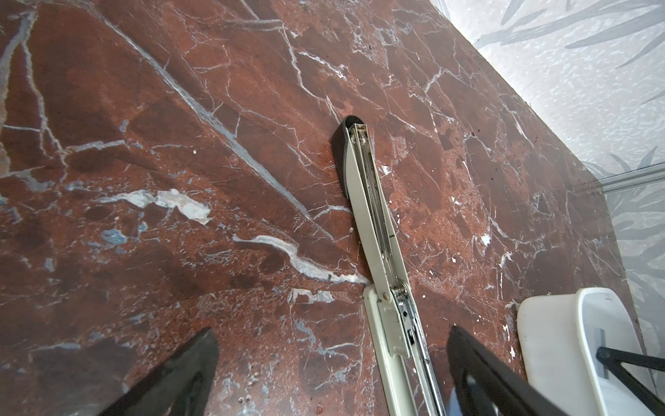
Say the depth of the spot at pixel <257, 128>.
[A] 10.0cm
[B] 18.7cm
B

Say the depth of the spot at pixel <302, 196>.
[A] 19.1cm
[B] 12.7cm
A

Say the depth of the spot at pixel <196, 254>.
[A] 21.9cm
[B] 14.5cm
B

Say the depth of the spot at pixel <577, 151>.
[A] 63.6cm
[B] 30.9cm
A

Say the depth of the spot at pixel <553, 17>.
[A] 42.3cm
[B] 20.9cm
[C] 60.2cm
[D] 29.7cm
A

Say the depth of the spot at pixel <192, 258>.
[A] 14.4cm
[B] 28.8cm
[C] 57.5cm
A

